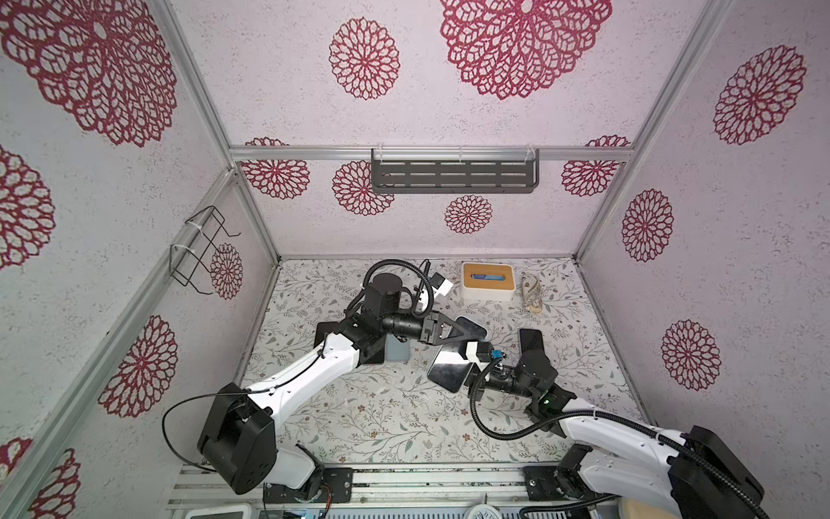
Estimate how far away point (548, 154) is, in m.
0.94
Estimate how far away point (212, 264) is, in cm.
90.5
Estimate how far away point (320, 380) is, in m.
0.51
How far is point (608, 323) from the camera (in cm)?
111.0
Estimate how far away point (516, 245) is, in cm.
126.1
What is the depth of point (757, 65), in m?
0.63
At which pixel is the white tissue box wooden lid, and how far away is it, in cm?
(480, 281), 110.4 cm
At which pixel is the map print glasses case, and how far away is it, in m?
(531, 288), 1.104 m
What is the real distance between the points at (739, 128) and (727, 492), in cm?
69.9
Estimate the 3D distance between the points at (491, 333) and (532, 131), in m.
0.61
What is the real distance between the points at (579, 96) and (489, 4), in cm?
32.6
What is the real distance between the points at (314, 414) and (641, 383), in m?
0.96
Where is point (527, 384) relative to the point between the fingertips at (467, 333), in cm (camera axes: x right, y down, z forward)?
10.6, 9.1, -4.8
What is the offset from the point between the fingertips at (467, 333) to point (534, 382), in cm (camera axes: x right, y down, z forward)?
11.7, 8.5, -5.8
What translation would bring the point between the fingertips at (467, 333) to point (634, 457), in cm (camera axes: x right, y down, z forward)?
23.0, 16.8, -16.7
